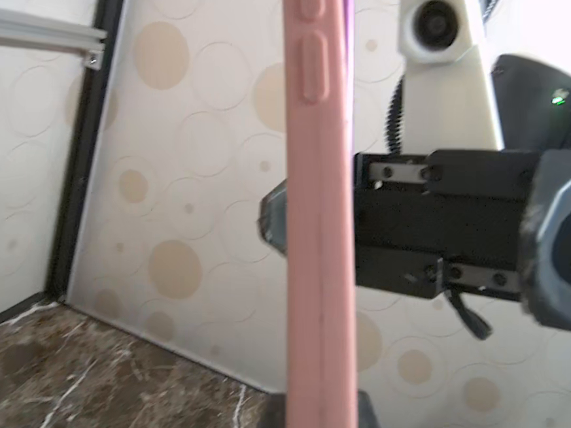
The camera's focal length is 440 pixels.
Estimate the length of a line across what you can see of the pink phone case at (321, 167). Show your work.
Actual span ≈ 1.0 cm
Edges: (288, 168), (350, 167)
Span in the image = √((350 - 288)² + (168 - 167)²) = 62 px
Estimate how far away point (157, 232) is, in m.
0.787
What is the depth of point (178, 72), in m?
0.743
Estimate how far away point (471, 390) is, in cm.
72.3
